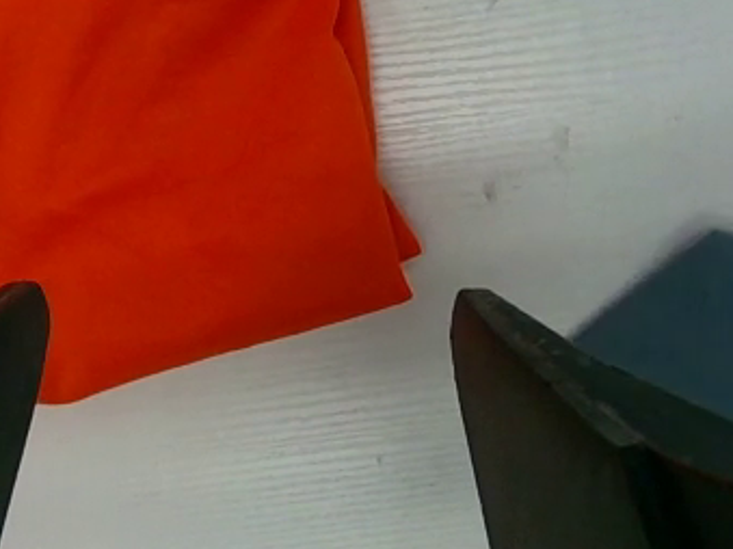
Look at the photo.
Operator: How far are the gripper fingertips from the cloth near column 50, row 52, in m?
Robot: 0.16
